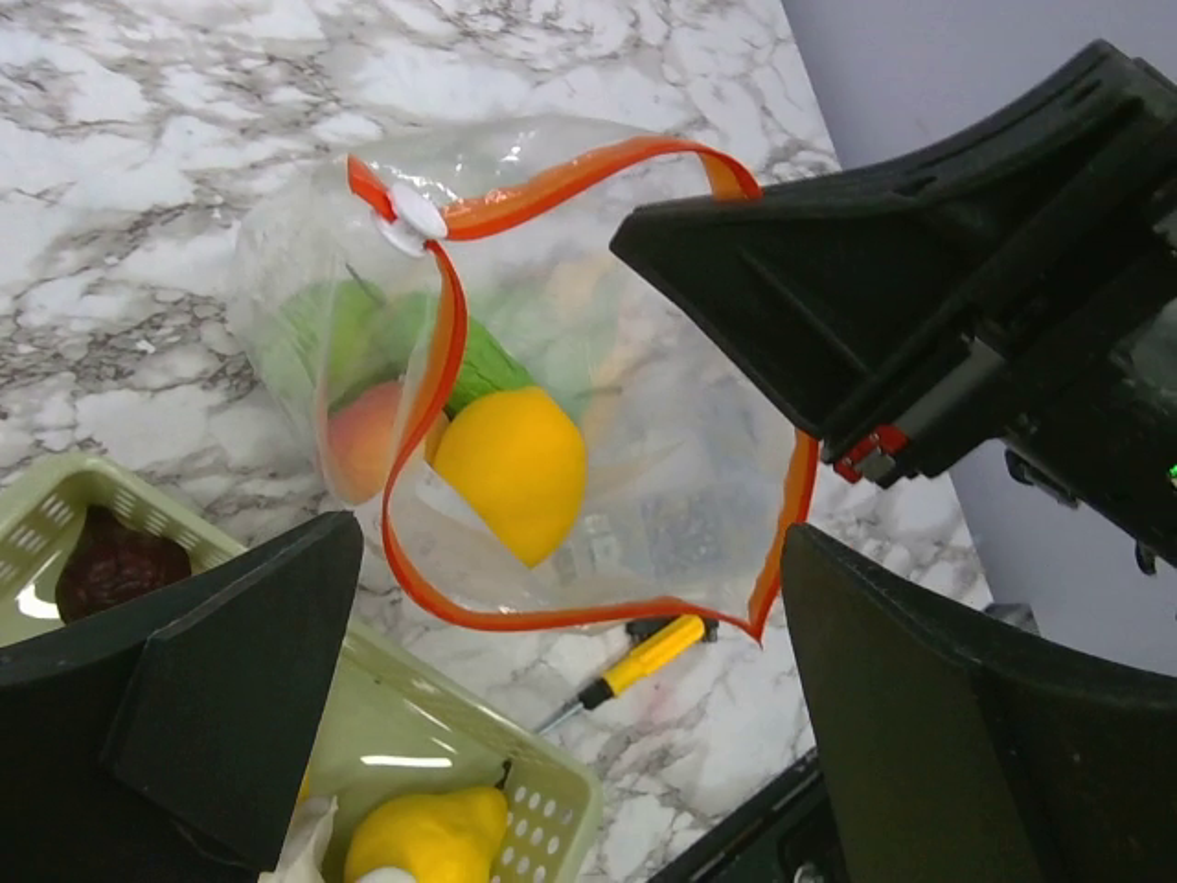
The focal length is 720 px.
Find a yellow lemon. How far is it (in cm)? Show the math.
Location: (512, 455)
Endpoints: (467, 406), (574, 522)
Span in pixels = √((574 − 467)² + (522 − 406)²) = 158 px
Real span ≈ 6.8 cm
Distance from the camera = focal length × real span ÷ span in pixels = 720 × 6.8 ÷ 158 = 31.0 cm
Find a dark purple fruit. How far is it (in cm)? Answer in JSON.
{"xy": [116, 561], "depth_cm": 30.4}
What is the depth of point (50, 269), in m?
0.352
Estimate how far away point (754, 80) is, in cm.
68.0
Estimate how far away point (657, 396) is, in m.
0.537
